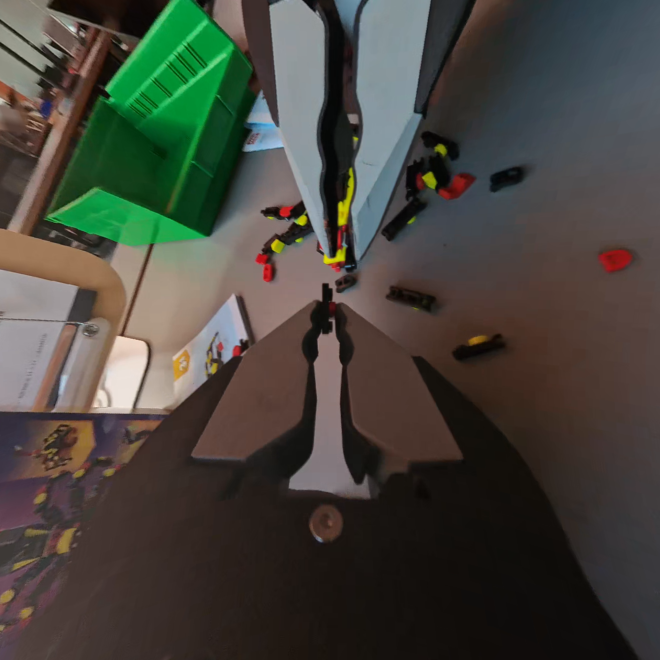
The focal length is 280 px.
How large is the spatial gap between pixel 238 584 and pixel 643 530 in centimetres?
12.7

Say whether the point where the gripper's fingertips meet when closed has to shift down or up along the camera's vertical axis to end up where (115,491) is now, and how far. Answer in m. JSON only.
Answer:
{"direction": "down", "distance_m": 0.049}

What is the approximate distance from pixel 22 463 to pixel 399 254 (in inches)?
10.33

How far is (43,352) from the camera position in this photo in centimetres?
23.6

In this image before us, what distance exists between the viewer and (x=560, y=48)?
0.146 metres

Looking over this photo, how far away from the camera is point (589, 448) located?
4.00 inches

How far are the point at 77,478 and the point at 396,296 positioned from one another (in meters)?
0.244

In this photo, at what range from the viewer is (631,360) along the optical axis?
101 millimetres

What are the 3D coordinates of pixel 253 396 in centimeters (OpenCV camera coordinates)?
(-2.2, 1.9, 8.0)

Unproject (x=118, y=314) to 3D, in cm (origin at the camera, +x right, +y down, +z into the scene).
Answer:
(-20.5, -1.5, 26.9)

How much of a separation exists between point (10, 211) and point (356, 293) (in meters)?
2.816

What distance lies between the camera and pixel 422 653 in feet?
0.122

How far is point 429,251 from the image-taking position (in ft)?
0.519

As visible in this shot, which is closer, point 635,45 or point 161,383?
point 635,45

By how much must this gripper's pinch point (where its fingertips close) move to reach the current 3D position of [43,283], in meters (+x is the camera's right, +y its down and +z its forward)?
(-0.253, -0.026, 0.092)

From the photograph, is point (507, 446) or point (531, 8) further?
point (531, 8)

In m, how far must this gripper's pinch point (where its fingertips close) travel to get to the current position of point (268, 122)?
0.261

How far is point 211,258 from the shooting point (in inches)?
11.90

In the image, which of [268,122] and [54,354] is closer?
[54,354]

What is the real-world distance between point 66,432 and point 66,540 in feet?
0.229

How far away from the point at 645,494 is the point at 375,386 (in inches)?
3.86

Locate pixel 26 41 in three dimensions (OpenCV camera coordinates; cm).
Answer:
(-422.8, -401.8, 386.0)

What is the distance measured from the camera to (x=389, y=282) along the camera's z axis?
168mm

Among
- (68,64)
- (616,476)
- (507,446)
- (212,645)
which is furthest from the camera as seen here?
(68,64)

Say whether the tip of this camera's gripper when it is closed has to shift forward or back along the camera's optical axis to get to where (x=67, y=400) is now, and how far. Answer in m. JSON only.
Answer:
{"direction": "forward", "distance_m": 0.070}

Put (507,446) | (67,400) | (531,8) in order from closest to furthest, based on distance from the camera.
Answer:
(507,446) < (531,8) < (67,400)

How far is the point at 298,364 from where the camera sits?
9.1cm
